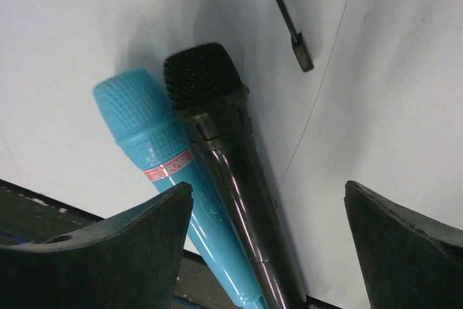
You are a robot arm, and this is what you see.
### Whether the microphone at (207, 89) is to the gripper's right.
no

### Project the fingertip-to-microphone at (207, 89) vector onto the approach axis: how long is it? I need it in centimetres.
4 centimetres

